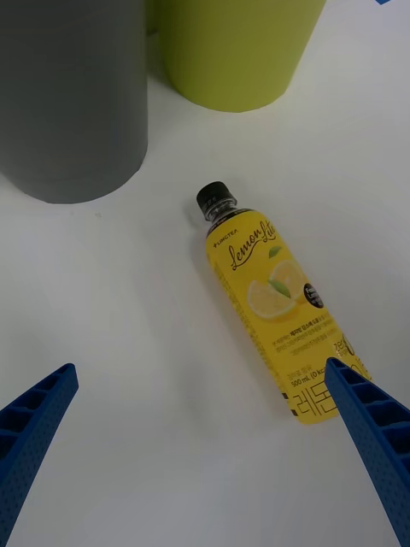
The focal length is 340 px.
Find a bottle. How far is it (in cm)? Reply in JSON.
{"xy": [288, 323], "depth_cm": 24.0}
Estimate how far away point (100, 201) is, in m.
0.336
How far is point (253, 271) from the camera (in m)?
0.253
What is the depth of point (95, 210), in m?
0.333
